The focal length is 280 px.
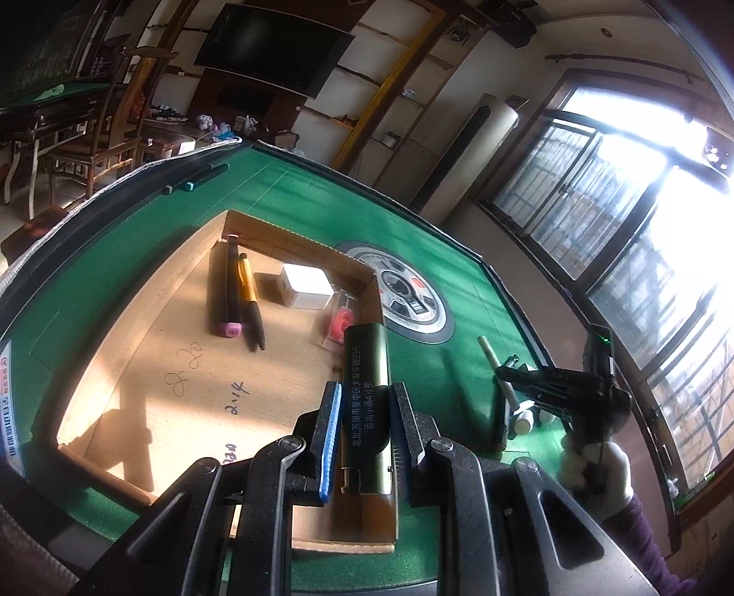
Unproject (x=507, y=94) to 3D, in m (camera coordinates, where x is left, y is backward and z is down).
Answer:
(-1.247, -1.620, -1.919)

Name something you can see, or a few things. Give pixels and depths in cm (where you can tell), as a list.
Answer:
- cardboard tray [137, 366]: 15.3 cm
- gold-green metal lighter [365, 404]: 11.7 cm
- red disc [339, 321]

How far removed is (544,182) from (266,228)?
221.5 cm

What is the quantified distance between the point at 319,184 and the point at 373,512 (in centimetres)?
67.3

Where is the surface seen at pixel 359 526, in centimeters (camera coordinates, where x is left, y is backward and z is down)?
(0.2, -15.9, 14.9)

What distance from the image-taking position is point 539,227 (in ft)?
5.28

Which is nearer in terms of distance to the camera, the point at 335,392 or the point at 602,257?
the point at 335,392

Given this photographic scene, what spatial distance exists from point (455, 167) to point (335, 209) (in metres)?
1.83

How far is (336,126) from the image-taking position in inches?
80.74

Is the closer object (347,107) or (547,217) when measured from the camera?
(547,217)

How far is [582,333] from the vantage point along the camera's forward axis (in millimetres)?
1018

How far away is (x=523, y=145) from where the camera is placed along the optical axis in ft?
5.76

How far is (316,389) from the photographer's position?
9.08 inches

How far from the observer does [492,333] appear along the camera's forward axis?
529 millimetres

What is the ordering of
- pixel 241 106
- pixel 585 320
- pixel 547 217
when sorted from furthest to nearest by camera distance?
pixel 241 106 → pixel 547 217 → pixel 585 320

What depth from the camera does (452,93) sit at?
1.70m

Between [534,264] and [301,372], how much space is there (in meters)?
1.62

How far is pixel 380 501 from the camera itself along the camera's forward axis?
158 mm
